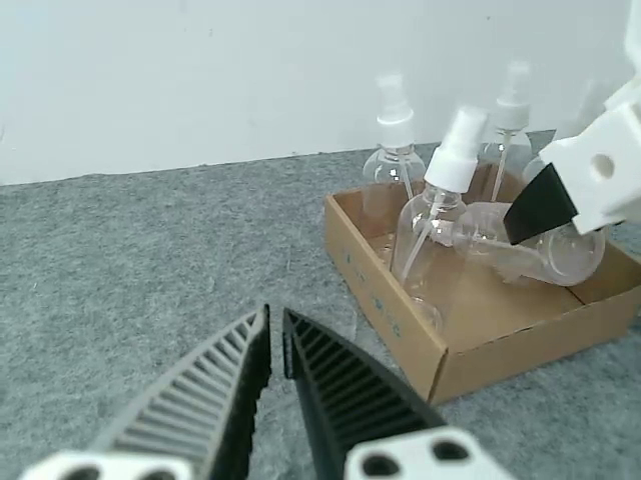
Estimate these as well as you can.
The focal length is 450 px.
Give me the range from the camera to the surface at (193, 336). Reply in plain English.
The surface at (193, 336) sits about 11.9 in away.
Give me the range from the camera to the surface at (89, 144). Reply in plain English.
The surface at (89, 144) sits about 18.0 in away.
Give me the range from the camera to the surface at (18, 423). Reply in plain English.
The surface at (18, 423) sits about 10.1 in away.
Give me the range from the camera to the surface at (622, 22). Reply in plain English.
The surface at (622, 22) sits about 19.0 in away.
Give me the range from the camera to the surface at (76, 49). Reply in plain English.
The surface at (76, 49) sits about 15.9 in away.
